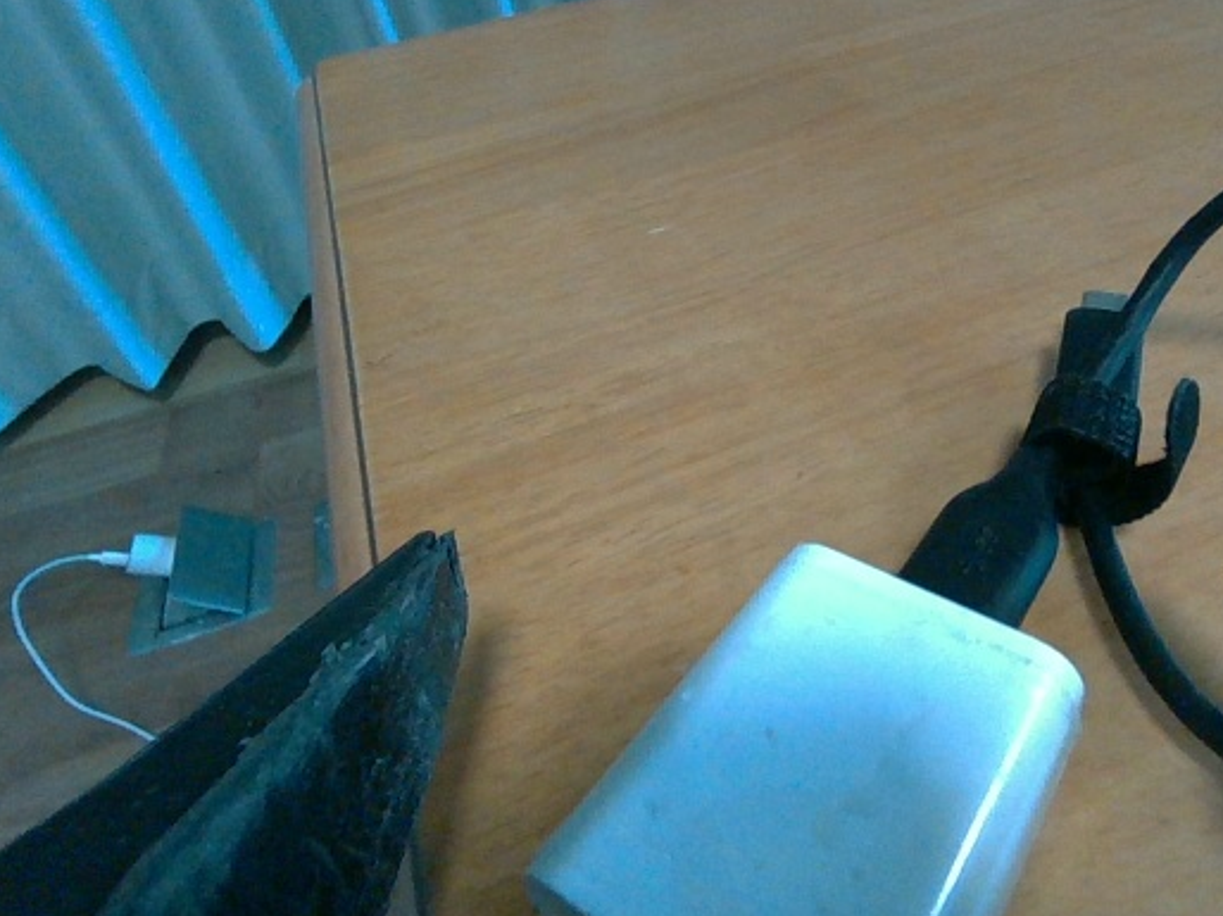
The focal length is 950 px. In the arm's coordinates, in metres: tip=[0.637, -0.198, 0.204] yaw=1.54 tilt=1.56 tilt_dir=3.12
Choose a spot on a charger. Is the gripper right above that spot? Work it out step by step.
Charger: at (814, 764)
Spot straight below the gripper: (826, 618)
Gap right in the picture ≈ -0.002 m
Gap up in the picture ≈ -0.018 m
Picture right, in the arm's axes = (cos(yaw), sin(yaw)) = (cos(1.54), sin(1.54)) = (0.031, 1.000)
Picture up, in the arm's axes = (-sin(yaw), cos(yaw)) = (-1.000, 0.031)
Move = gap right × picture right + gap up × picture up = -0.002 × (0.031, 1.000) + (-0.018) × (-1.000, 0.031) = (0.018, -0.003) m
Target = tip + move = (0.637, -0.198) + (0.018, -0.003) = (0.655, -0.201) m
Distance to move = √(0.018² + (-0.003)²) = 0.018 m
Lined up (within 0.02 m)? 0.018 < 0.02, so yes
